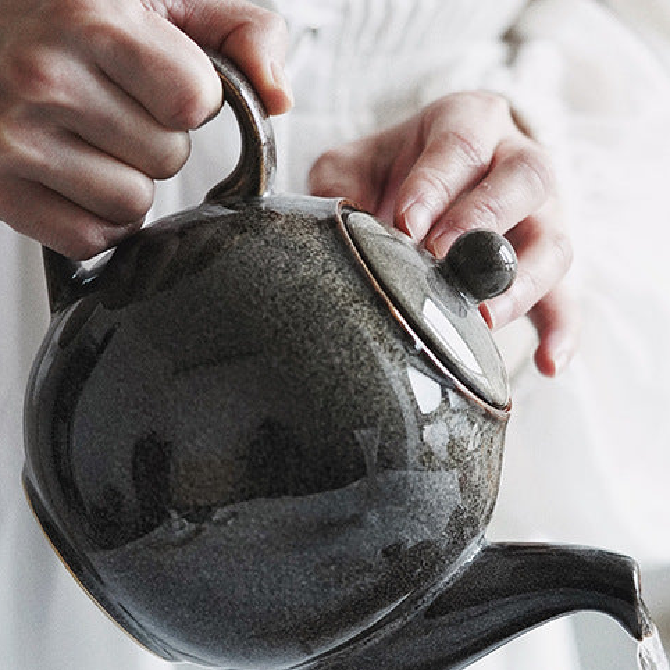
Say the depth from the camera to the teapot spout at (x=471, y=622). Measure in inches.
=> Approximately 28.8in.
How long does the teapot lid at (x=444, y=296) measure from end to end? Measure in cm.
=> Approximately 7.4cm.
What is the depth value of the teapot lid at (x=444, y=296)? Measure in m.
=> Approximately 0.708m.
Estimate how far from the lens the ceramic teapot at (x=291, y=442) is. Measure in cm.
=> Approximately 67.9cm.
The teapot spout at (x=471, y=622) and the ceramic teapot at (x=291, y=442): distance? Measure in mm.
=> Approximately 92mm.
